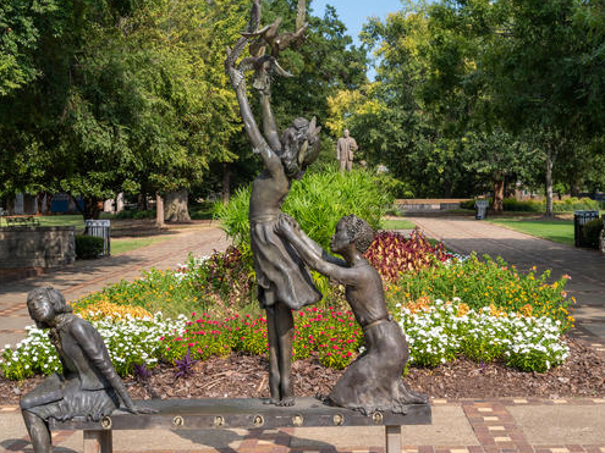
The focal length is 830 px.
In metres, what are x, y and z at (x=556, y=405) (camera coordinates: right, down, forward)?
(2.41, 1.70, 7.66)

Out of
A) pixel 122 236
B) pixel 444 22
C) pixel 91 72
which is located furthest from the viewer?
pixel 122 236

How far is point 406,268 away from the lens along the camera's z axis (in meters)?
11.6

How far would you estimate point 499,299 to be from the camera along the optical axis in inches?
392

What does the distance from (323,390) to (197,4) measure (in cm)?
3175

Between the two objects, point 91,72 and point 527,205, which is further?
point 527,205

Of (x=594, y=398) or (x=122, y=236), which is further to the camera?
(x=122, y=236)

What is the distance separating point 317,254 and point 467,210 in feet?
169

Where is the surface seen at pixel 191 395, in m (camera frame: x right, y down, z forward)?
(-1.08, 1.65, 8.15)

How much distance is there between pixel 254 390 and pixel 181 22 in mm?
30591

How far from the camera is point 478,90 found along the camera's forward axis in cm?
2283

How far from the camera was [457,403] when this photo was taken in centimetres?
784

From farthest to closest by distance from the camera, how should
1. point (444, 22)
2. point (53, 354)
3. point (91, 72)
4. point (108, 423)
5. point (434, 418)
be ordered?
point (444, 22) > point (91, 72) > point (53, 354) > point (434, 418) > point (108, 423)

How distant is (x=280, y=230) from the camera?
596 centimetres

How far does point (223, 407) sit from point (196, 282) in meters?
6.21

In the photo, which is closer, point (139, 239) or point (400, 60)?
point (139, 239)

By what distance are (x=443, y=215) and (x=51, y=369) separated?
158 ft

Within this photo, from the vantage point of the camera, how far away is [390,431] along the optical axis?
5417 millimetres

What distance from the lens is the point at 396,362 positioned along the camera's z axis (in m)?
5.50

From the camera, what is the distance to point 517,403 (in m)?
7.77

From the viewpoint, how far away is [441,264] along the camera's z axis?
38.6 ft

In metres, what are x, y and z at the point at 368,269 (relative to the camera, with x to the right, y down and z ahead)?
(0.45, 0.29, 5.55)

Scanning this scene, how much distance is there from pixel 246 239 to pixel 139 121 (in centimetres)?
982
